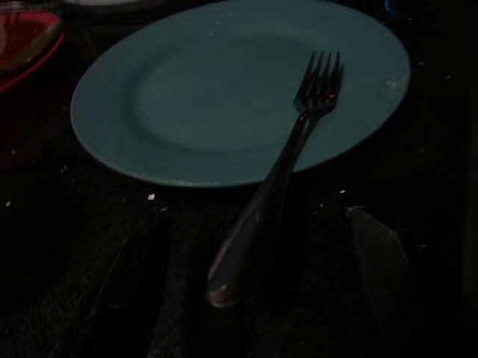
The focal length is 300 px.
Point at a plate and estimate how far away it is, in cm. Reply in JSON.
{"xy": [184, 104], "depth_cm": 19.6}
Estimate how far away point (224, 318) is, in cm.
9.8
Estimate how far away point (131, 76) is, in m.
0.217
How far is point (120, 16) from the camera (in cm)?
33.6
